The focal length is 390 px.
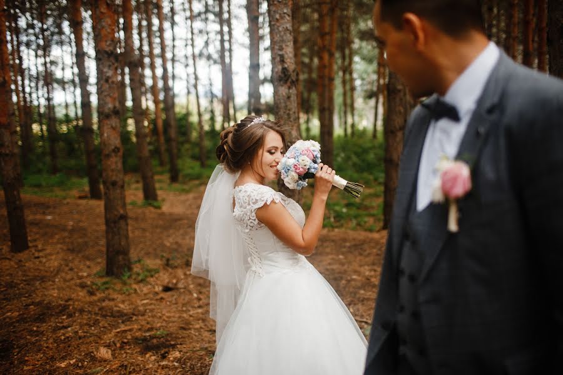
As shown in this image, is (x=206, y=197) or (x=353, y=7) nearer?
(x=206, y=197)

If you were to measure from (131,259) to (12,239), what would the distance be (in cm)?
218

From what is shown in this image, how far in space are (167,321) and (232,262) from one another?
224 centimetres

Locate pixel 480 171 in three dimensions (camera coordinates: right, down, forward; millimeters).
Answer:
(604, -48, 1175)

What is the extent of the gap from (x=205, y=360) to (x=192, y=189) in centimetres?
1096

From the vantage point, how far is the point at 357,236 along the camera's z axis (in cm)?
830

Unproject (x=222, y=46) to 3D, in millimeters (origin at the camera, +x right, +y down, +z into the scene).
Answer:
(-2670, -6370, 17500)

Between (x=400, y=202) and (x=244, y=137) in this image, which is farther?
(x=244, y=137)

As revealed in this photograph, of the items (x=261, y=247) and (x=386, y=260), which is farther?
(x=261, y=247)

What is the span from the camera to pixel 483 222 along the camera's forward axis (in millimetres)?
1167

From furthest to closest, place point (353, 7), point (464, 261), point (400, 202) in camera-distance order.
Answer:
1. point (353, 7)
2. point (400, 202)
3. point (464, 261)

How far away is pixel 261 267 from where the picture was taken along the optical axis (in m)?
2.88

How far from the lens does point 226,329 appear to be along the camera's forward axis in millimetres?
2893

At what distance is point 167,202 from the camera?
12.5m

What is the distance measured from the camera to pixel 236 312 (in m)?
2.87

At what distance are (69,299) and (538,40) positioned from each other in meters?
13.2

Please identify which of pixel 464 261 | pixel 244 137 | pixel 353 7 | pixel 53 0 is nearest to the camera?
pixel 464 261

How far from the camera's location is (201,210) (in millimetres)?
3330

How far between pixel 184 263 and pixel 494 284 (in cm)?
626

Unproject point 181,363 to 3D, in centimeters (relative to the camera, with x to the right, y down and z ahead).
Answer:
(-100, 176, 388)

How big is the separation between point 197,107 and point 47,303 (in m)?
14.2

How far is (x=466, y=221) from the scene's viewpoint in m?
1.20

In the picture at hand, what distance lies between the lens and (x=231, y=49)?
1927 cm
